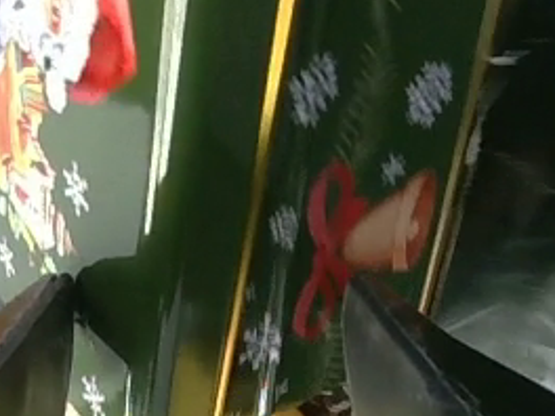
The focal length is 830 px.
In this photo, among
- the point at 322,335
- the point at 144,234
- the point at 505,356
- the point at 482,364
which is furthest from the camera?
the point at 505,356

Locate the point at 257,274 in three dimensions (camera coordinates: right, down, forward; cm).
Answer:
(-0.3, 1.0, 12.7)

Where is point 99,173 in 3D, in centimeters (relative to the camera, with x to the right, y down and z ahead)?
(-2.9, -0.6, 13.0)

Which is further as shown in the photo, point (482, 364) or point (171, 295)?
point (171, 295)

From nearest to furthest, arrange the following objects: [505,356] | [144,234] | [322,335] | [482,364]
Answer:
[482,364], [144,234], [322,335], [505,356]

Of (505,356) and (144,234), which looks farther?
(505,356)

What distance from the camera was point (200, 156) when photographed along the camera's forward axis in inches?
4.42

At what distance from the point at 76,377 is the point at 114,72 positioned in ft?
0.20

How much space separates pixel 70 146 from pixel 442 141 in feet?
0.20

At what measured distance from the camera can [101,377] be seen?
0.464 feet

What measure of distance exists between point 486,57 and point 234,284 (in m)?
0.06

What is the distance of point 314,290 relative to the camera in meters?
0.14

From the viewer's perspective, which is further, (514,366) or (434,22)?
(514,366)

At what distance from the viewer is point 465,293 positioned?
0.17m

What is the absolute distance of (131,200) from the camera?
0.12 meters

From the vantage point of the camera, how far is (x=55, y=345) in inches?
5.07

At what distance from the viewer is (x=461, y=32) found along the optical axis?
0.426 feet

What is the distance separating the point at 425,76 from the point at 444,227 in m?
0.03

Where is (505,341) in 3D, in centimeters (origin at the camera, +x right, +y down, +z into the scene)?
(4.4, 2.6, 16.4)

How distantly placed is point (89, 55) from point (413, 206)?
60 mm

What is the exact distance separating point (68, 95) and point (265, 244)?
42mm

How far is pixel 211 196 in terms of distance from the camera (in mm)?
116

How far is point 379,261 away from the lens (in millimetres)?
144
